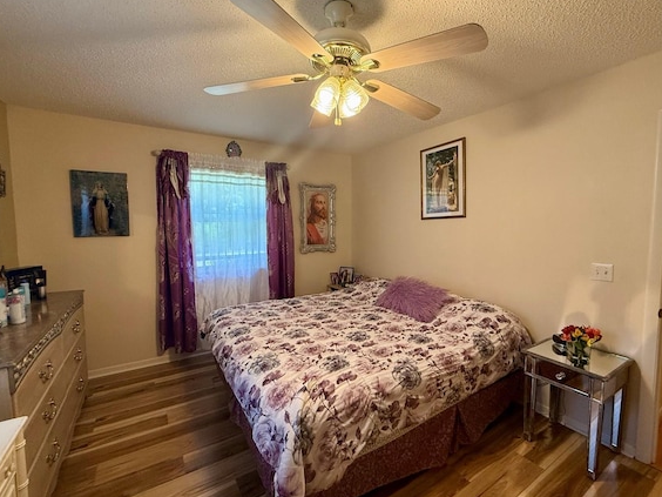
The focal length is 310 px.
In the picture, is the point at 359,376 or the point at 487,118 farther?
the point at 487,118

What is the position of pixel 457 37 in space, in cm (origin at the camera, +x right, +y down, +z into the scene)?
(46, -76, 110)

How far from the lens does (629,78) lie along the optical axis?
1.73 meters

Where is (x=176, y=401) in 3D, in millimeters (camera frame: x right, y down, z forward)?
(-1225, 1217, 2552)

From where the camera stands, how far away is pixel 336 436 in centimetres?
135

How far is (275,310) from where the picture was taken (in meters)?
2.71

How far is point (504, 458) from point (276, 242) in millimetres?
2750

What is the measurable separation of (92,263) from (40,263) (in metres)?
0.34

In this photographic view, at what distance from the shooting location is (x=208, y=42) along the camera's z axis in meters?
1.63

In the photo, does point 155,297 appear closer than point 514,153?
No

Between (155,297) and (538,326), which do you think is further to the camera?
(155,297)

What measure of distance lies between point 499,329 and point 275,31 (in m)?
2.14

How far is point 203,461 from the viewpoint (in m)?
1.90

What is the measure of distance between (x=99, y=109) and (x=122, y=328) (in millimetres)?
1926

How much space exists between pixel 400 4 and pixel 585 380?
2194mm

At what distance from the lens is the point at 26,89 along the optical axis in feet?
7.32

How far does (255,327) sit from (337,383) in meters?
0.99

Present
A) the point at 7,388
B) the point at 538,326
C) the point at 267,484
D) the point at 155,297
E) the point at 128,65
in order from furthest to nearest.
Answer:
the point at 155,297 → the point at 538,326 → the point at 128,65 → the point at 267,484 → the point at 7,388

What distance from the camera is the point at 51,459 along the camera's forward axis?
166 cm

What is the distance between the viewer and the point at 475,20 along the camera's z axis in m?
1.42

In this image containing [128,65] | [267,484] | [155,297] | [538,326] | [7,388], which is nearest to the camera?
[7,388]

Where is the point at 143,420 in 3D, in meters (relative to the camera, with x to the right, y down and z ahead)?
(-1.34, 1.23, 2.31)

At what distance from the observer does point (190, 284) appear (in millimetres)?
3179
